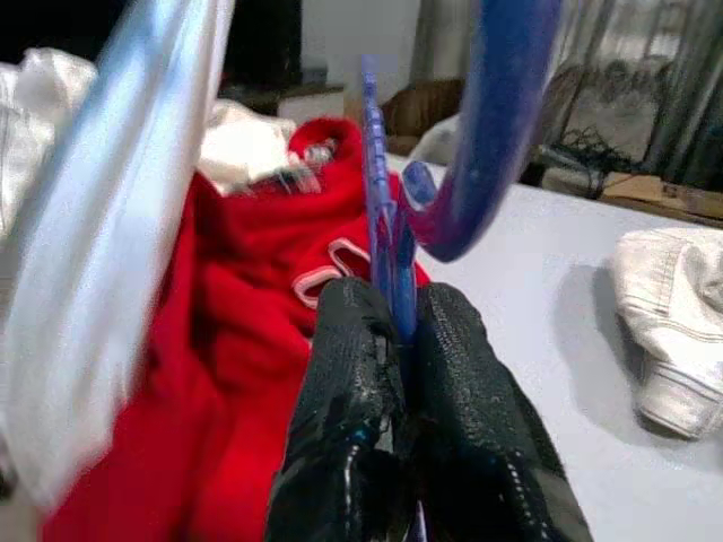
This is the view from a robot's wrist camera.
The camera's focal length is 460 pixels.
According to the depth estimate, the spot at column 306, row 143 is 494 millimetres from the camera.
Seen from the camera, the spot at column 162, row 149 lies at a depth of 208 millimetres.
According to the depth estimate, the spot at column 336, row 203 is 377 millimetres from the camera.
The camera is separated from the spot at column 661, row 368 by 325 millimetres.
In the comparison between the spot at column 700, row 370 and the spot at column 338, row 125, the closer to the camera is the spot at column 700, row 370.
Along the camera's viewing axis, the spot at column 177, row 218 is 216 millimetres out.
